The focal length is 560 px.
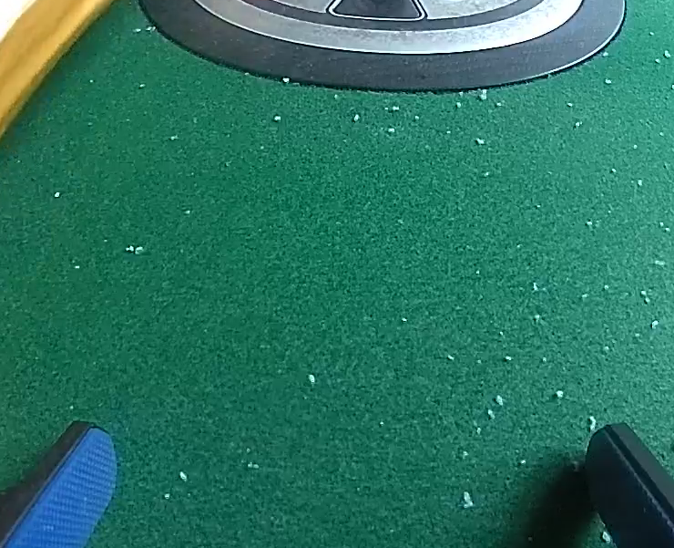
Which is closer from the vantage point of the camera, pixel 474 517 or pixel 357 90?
pixel 474 517

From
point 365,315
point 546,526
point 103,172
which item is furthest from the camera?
point 103,172

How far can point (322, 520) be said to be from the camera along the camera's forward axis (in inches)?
4.25

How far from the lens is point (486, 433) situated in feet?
0.39

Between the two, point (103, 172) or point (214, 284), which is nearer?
point (214, 284)

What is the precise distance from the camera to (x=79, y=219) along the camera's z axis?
15.0cm

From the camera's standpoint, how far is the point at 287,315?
0.13 metres

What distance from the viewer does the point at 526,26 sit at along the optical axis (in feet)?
0.65

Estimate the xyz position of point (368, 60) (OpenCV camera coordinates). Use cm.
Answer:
(1.1, -7.3, 18.4)

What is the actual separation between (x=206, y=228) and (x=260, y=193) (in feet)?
0.06

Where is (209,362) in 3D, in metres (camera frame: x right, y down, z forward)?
(-0.029, 0.020, 0.127)

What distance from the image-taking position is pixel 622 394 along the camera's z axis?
4.74 inches

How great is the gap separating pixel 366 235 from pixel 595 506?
86 mm

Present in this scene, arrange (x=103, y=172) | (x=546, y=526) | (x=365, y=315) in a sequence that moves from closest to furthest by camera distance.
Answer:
(x=546, y=526)
(x=365, y=315)
(x=103, y=172)

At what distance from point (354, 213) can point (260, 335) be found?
0.04 m

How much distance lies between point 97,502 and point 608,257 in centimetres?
13.9

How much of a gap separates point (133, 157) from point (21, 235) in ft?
0.14

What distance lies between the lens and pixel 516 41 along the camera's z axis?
0.630 ft

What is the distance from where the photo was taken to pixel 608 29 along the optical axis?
20.0 cm

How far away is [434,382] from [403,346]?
0.01 meters

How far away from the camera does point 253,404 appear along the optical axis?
122 mm

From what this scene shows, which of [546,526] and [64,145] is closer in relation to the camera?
[546,526]

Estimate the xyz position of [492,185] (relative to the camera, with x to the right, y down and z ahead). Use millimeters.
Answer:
(44, -25, 154)
